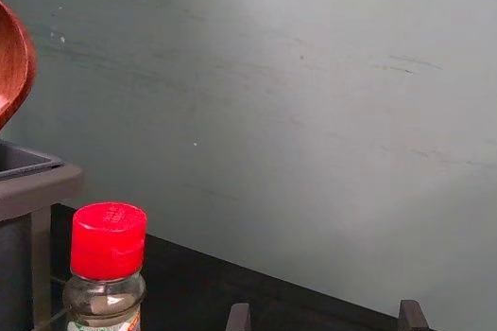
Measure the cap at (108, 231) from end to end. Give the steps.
Real size ~ 3.4 cm
Opposite edges: (108, 202), (108, 279)
Apparent size = 279 - 202 = 77 px
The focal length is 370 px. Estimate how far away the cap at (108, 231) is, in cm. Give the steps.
Distance = focal length * real size / apparent size = 370 * 3.4 / 77 = 16.3 cm
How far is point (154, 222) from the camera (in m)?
0.810
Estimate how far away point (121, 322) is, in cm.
16.7
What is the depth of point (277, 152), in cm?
70.3
